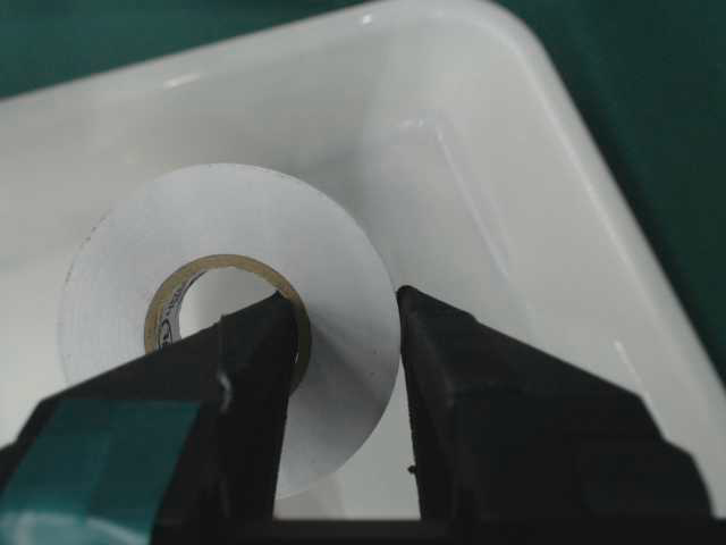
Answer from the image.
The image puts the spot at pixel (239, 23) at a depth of 261 mm.
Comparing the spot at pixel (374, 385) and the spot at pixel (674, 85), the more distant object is the spot at pixel (674, 85).
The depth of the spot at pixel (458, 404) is 93 mm.
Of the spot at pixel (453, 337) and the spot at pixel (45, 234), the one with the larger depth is the spot at pixel (45, 234).
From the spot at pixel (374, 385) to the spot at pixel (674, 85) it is 199 mm.
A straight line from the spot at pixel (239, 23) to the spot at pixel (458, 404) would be 207 mm long.
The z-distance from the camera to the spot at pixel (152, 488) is 77 mm.
